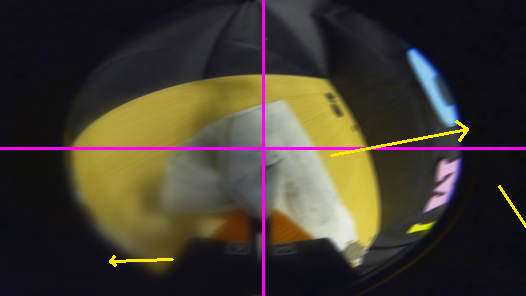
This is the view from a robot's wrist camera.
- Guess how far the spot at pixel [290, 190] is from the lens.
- About 17.6 cm from the camera.
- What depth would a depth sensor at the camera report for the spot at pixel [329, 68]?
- 32.1 cm from the camera.
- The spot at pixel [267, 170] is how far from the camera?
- The spot at pixel [267, 170] sits about 16.4 cm away.
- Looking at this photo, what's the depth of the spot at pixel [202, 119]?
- Its depth is about 15.4 cm.
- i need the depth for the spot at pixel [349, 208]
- It's 27.1 cm away.
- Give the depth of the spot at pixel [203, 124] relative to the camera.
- Roughly 15.2 cm from the viewpoint.
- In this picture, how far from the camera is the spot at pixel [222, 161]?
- About 14.8 cm.
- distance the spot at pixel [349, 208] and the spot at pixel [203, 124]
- About 39.7 cm apart.
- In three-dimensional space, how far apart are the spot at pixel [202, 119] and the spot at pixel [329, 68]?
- I get 44.5 cm.
